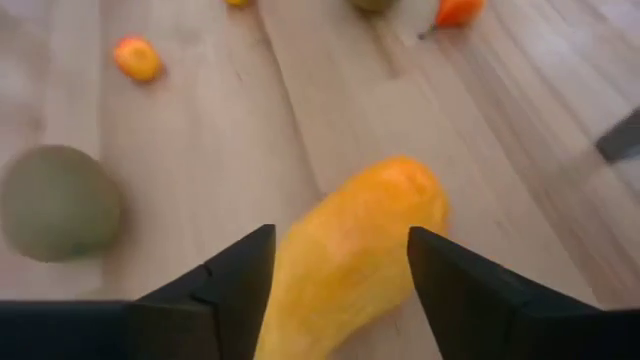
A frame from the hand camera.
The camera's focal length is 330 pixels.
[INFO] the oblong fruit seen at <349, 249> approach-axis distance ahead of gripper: 2 cm
